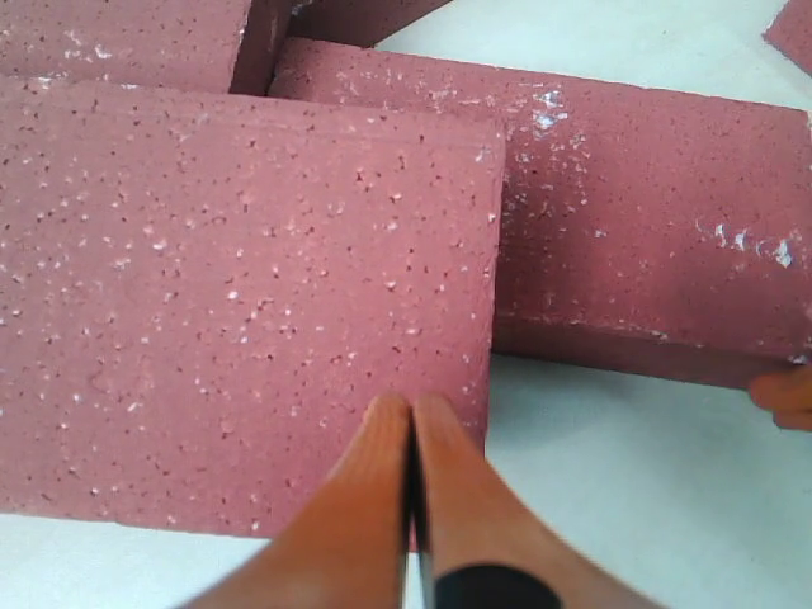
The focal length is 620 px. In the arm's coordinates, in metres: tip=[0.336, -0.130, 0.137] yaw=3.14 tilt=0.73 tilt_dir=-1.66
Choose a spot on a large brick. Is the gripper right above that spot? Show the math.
Large brick: at (216, 47)
Going straight down, the gripper lands at: (377, 482)
Error right in the picture ≈ -0.064 m
Error up in the picture ≈ 0.148 m
Picture right, in the arm's axes = (cos(yaw), sin(yaw)) = (cos(3.14), sin(3.14)) = (-1.000, 0.002)
Picture up, in the arm's axes = (-sin(yaw), cos(yaw)) = (-0.002, -1.000)
Move = error right * picture right + error up * picture up = -0.064 * (-1.000, 0.002) + 0.148 * (-0.002, -1.000) = (0.064, -0.148) m
New position = tip + move = (0.336, -0.130) + (0.064, -0.148) = (0.400, -0.278) m
Length of the move = sqrt(0.064^2 + (-0.148)^2) = 0.161 m
Lined up (within 0.02 m)? 0.161 >= 0.02, so no
